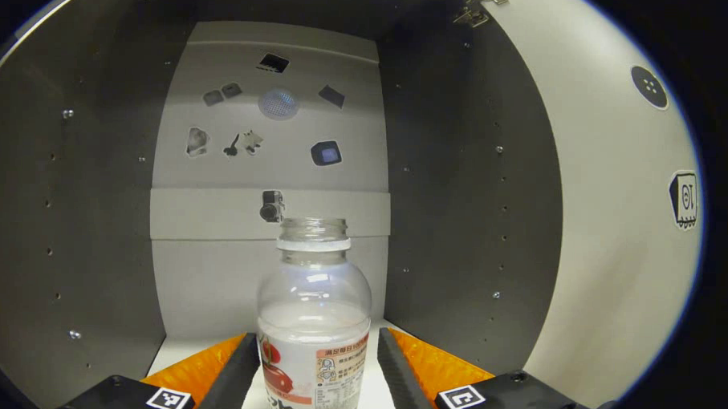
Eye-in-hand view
The surface at (x=342, y=95) vs the surface at (x=262, y=383), which is nearer the lens?
the surface at (x=262, y=383)
How far back from the lens is the surface at (x=201, y=172)?
approx. 29.8cm
From the camera, how far is the surface at (x=244, y=50)?
approx. 33.4cm
